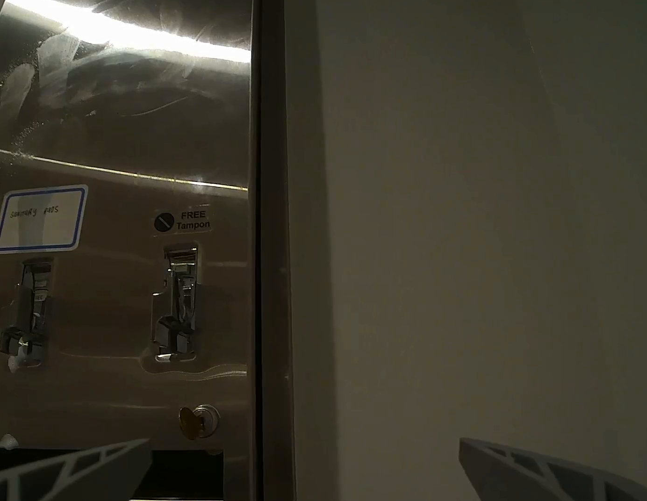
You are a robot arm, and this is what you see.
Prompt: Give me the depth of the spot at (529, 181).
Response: Around 16.0 inches.

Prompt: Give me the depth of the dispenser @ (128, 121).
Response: Around 15.3 inches.

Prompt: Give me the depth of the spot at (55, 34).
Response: Around 17.5 inches.

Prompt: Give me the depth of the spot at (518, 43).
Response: Around 18.4 inches.

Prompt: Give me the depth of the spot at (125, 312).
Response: Around 12.7 inches.

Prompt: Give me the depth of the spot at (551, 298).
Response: Around 14.3 inches.

